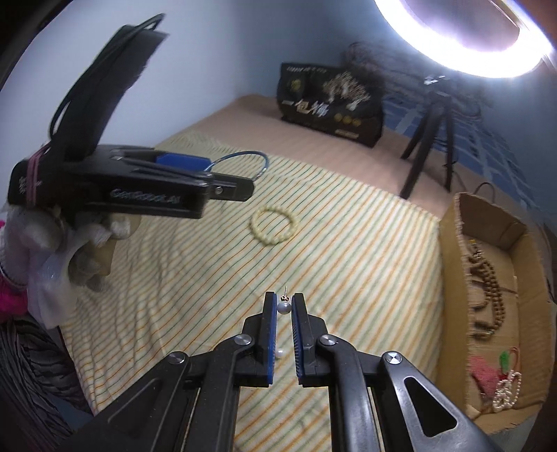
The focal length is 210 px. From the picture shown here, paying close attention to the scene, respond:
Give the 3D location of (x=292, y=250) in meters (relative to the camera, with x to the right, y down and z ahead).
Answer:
(0.013, 0.010, 0.231)

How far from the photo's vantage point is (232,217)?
26.9 centimetres

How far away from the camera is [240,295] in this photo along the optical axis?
0.20 m

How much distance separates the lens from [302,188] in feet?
0.96

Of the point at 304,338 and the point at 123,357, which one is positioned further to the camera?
the point at 123,357

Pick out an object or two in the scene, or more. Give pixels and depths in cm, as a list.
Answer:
- open cardboard box (449, 250): 17.9 cm
- pearl stud earring (284, 307): 12.1 cm

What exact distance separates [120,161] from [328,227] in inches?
8.56

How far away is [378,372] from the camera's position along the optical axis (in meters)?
0.06

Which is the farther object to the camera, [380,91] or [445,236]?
[380,91]

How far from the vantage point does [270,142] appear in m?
0.39

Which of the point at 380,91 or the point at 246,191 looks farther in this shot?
the point at 380,91

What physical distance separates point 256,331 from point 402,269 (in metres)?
0.19

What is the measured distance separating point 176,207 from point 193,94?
559mm

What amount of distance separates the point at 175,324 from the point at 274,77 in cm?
79.5

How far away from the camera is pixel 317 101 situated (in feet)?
1.21

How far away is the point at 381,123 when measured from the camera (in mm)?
344

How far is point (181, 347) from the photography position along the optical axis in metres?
0.17

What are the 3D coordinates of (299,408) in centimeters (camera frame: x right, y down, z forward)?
(1.6, 13.9, 13.7)
